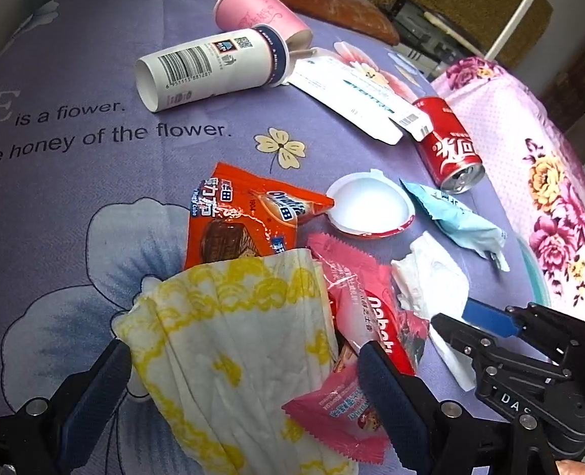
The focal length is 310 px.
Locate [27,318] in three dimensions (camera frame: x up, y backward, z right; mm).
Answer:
(-38, -107, -127)

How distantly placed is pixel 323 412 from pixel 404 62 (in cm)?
55.3

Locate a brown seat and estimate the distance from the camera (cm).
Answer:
(322, 0), 81.1 cm

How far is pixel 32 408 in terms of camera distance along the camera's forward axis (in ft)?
0.172

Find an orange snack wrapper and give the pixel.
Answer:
(236,222)

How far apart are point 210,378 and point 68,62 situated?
28.0 centimetres

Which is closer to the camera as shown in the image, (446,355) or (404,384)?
(404,384)

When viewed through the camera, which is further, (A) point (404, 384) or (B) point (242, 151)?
(B) point (242, 151)

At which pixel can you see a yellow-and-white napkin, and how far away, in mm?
(245, 364), 115 mm

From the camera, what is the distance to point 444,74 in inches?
29.65

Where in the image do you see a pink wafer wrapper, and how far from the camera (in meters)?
(367, 323), 0.139 meters

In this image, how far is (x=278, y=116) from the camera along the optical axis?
0.244m

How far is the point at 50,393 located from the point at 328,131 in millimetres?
272

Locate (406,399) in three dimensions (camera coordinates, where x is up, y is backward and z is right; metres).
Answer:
(-0.044, -0.075, 0.034)

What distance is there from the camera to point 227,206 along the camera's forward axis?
13.0 centimetres

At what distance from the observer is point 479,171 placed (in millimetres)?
269

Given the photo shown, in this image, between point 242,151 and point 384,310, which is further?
point 242,151

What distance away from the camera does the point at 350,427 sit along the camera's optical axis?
0.111m

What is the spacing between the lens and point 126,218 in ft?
0.506

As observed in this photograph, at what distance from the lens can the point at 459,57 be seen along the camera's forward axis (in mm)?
1346

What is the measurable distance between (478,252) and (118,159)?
0.315 meters
